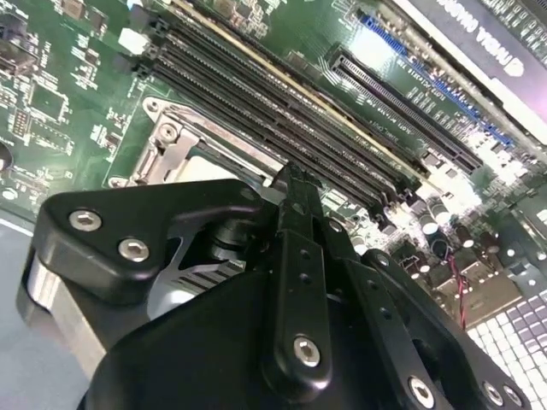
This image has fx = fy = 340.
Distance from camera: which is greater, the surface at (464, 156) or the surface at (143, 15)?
the surface at (464, 156)
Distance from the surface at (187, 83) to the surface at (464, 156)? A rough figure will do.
0.13m
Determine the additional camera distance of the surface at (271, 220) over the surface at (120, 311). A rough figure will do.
0.05m
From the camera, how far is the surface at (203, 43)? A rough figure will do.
0.14m
